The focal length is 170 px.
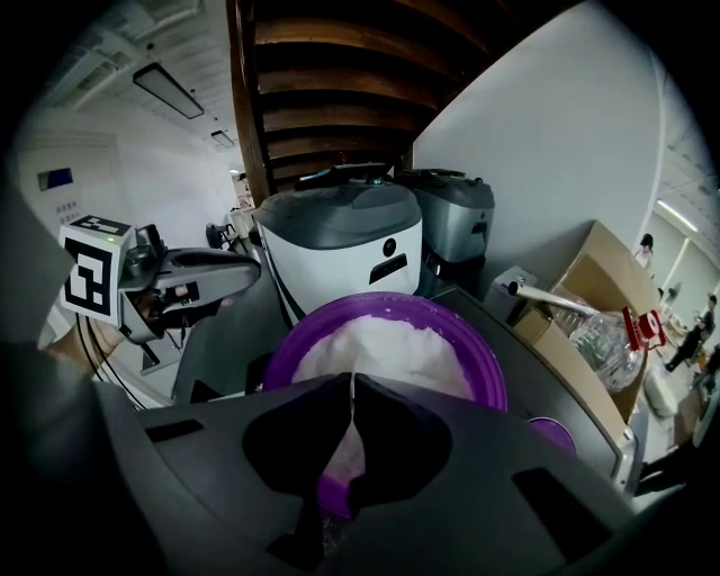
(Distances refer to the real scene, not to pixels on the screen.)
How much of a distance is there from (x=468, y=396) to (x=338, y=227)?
0.37 metres

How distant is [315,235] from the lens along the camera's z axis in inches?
14.32

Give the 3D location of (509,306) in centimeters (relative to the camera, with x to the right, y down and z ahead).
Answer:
(71.8, 7.1, 63.4)

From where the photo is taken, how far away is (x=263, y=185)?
42.58 inches

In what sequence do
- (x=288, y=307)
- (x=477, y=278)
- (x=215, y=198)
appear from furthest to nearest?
(x=215, y=198)
(x=477, y=278)
(x=288, y=307)

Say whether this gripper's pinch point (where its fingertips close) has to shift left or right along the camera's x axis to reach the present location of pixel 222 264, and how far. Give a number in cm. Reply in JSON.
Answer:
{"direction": "left", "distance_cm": 12.4}

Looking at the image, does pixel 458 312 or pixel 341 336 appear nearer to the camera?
pixel 341 336

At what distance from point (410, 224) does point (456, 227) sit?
0.41m

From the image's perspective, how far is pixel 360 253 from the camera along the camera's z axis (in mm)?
413

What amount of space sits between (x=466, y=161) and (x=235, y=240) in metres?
3.70

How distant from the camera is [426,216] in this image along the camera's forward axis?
0.77m

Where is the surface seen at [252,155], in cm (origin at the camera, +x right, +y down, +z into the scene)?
(-75.2, -99.1, 92.7)

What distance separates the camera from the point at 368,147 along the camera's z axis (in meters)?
1.19

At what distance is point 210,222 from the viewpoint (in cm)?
240.9

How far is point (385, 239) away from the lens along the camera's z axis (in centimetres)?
43.6

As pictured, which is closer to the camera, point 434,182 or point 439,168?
point 434,182

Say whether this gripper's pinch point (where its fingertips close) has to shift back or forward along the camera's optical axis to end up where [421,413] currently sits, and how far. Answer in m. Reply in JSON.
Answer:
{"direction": "back", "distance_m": 0.050}

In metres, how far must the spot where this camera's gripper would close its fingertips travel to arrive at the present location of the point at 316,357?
0.04

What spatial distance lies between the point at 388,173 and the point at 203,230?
294.0 cm

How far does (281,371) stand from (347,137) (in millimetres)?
1601

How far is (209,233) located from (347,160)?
2574 mm

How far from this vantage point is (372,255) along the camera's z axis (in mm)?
437

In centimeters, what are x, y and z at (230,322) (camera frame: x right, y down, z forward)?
(-131.9, 32.4, 153.2)

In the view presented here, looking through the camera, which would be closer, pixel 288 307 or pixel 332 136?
pixel 288 307

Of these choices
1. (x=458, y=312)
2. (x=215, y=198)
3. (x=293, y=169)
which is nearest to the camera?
(x=458, y=312)

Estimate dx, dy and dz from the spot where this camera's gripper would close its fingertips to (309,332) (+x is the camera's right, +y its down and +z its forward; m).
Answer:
(-0.033, -0.017, 0.037)

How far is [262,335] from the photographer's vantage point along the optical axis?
1365 mm
